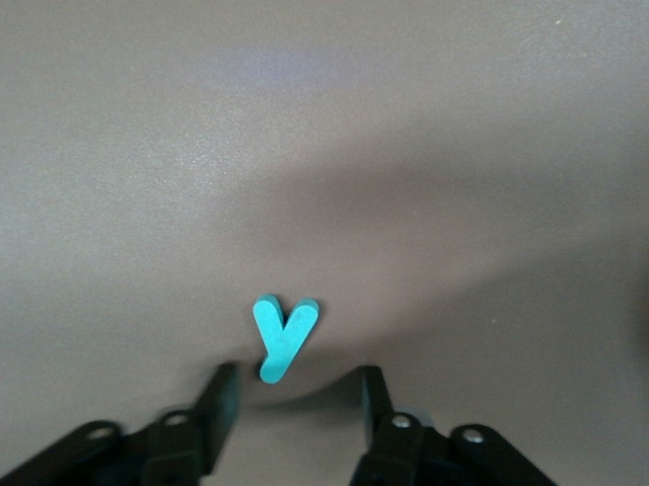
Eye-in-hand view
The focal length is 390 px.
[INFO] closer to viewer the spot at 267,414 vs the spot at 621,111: The spot at 621,111
